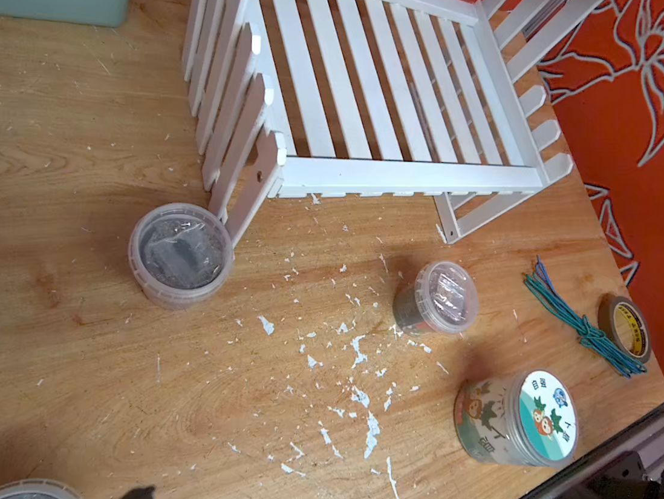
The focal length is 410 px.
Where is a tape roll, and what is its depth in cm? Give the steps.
Location: (619, 316)
Edges: (603, 299), (650, 356)
Apparent size = sqrt((650 - 603)^2 + (356 - 299)^2) = 74 px
Actual size ≈ 10.9 cm
Distance = focal length * actual size / apparent size = 410 * 10.9 / 74 = 60.4 cm
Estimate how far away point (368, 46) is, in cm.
36.0
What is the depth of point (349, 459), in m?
0.368
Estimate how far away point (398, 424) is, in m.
0.404
